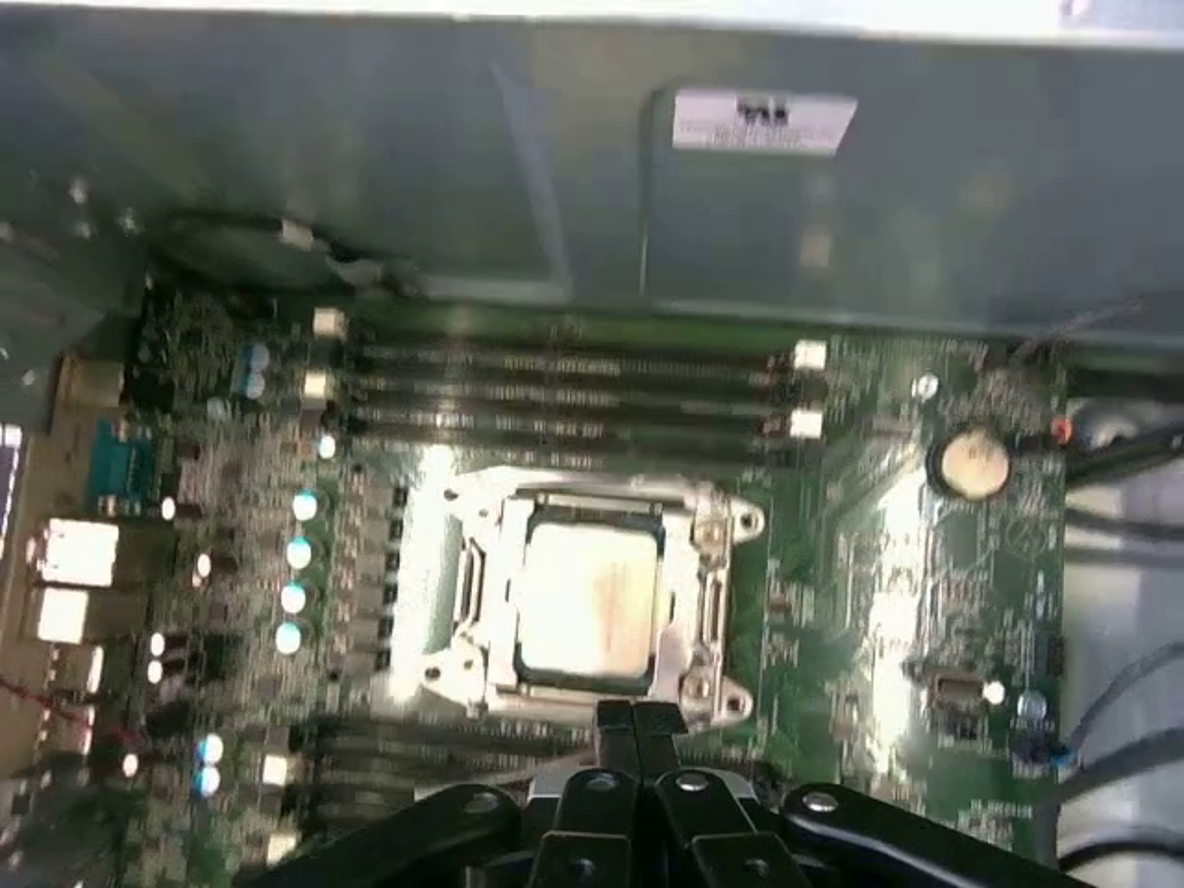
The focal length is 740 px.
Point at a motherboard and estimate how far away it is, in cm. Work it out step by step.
Location: (467, 522)
Edge pixels: (160, 584), (1060, 584)
Size in the image = 1060 - 160 = 900 px
Real size ≈ 28.9 cm
Depth = focal length · real size / size in the image = 740 · 28.9 / 900 = 23.8 cm
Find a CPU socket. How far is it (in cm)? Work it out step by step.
Location: (589, 574)
Edge pixels: (457, 589), (726, 607)
Size in the image = √((726 - 457)² + (607 - 589)²) = 270 px
Real size ≈ 8.4 cm
Depth = focal length · real size / size in the image = 740 · 8.4 / 270 = 23.0 cm
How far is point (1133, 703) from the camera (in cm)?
23.3
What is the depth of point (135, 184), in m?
0.178
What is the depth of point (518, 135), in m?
0.142
